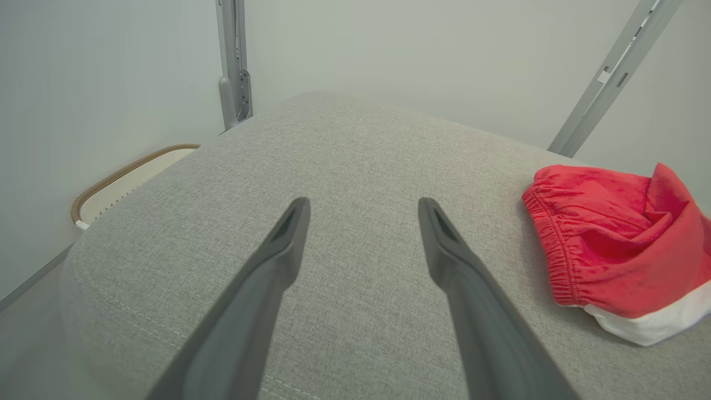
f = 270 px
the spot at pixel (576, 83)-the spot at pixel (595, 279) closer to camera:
The spot at pixel (595, 279)
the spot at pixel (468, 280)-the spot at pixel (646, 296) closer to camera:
The spot at pixel (468, 280)
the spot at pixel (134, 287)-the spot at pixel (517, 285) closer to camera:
The spot at pixel (134, 287)
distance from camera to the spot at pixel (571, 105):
677 millimeters
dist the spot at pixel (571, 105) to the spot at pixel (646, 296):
668 millimeters
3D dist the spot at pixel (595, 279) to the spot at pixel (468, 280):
190 millimeters
